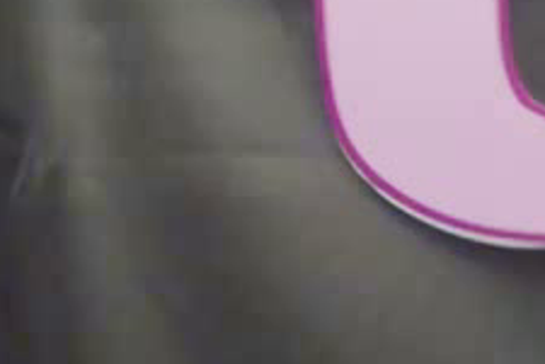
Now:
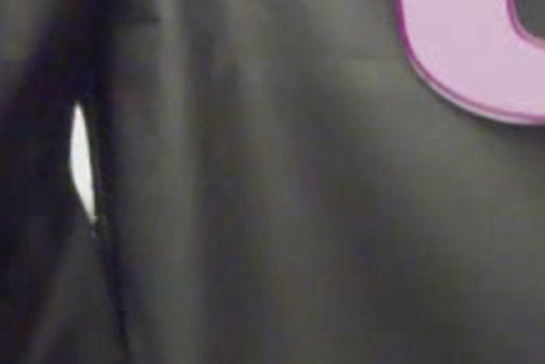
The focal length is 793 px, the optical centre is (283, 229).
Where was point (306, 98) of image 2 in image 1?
[174, 216]
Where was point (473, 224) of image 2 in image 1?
out of view
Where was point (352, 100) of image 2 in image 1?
[247, 225]
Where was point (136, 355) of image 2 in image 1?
out of view
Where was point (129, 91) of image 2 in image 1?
out of view
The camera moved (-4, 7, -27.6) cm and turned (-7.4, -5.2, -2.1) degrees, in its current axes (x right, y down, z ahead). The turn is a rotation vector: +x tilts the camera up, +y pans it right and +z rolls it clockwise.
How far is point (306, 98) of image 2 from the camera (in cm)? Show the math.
Same point in image 1: (174, 216)
Lens distortion: too large to triangulate
Depth ≈ 71.3 cm
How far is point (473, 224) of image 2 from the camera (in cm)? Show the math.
Same point in image 1: out of view, so can't triangulate
Depth ≈ 69.1 cm
